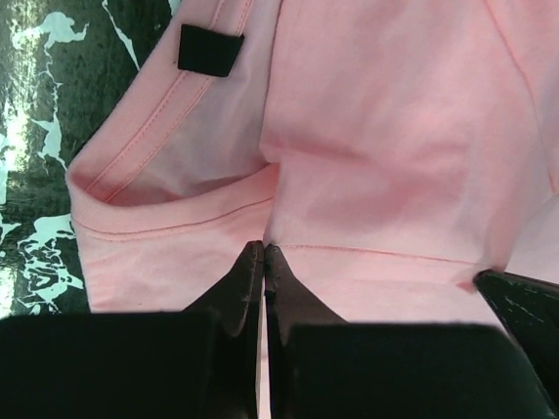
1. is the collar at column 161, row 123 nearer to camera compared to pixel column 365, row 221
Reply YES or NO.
YES
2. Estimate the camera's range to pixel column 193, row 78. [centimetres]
around 14.0 cm
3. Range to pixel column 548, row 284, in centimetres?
around 22.0 cm
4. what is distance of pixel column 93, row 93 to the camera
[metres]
around 0.134 m
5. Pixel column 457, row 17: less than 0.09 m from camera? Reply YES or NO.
NO
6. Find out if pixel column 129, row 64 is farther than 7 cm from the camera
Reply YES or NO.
YES
